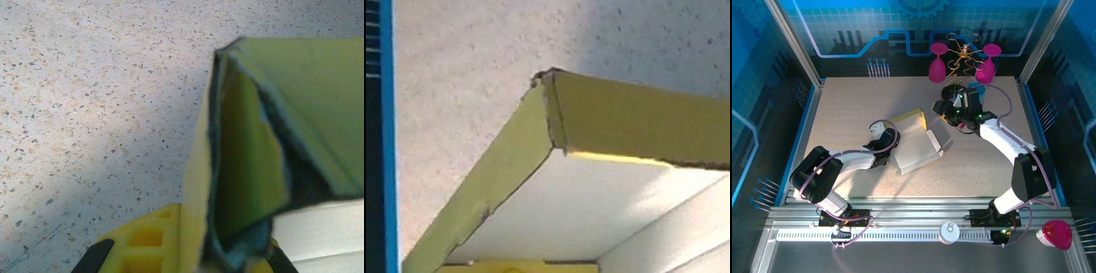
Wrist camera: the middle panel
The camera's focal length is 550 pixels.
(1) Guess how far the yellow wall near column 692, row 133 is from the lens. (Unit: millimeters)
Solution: 194
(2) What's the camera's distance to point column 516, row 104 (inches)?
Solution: 18.4
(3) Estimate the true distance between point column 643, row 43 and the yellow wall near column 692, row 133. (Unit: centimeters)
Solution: 15.8
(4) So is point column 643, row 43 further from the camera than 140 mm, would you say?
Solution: yes
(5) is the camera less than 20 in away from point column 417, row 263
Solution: yes
